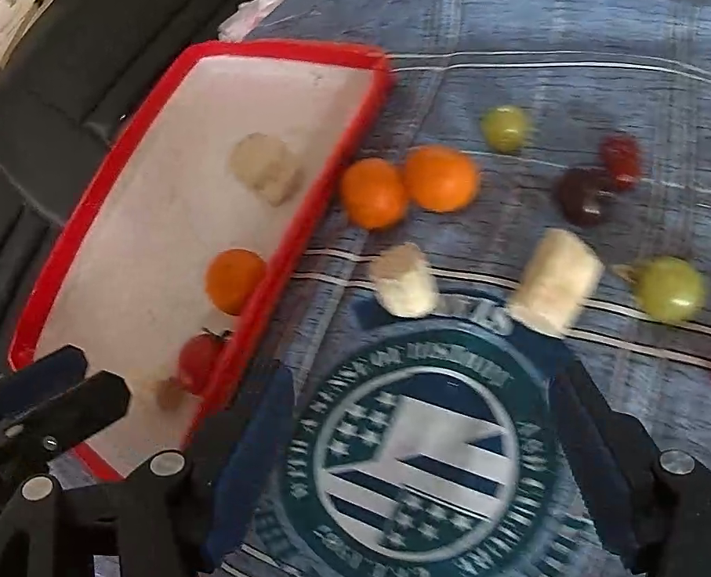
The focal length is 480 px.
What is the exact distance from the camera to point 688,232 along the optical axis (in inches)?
6.83

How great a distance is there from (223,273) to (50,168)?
0.82 metres

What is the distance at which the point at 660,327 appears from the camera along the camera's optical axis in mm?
166

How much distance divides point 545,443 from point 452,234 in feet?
0.35

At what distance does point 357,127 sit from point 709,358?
20.9 cm

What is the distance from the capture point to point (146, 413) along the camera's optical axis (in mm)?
260

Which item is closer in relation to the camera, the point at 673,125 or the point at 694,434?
the point at 694,434

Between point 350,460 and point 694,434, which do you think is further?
point 350,460

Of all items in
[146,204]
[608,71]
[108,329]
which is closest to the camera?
[608,71]

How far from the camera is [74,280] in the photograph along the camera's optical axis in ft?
1.10

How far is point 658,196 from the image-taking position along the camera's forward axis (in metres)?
0.19

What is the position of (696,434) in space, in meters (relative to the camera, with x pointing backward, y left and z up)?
(-0.144, -0.126, -0.059)

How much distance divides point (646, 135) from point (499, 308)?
11.7 centimetres

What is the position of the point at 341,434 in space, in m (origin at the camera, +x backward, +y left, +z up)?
(-0.207, 0.007, -0.065)

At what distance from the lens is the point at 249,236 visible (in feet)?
0.93

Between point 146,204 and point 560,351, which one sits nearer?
point 560,351

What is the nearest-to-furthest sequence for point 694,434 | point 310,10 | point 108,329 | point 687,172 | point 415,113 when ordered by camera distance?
1. point 694,434
2. point 687,172
3. point 415,113
4. point 108,329
5. point 310,10

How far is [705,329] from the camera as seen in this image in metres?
0.16

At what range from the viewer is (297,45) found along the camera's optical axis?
303 millimetres

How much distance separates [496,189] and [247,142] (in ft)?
0.48

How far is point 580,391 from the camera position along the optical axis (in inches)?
3.71

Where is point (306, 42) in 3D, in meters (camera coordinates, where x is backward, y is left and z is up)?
(-0.300, 0.038, 0.167)

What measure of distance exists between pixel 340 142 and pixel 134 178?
0.656ft
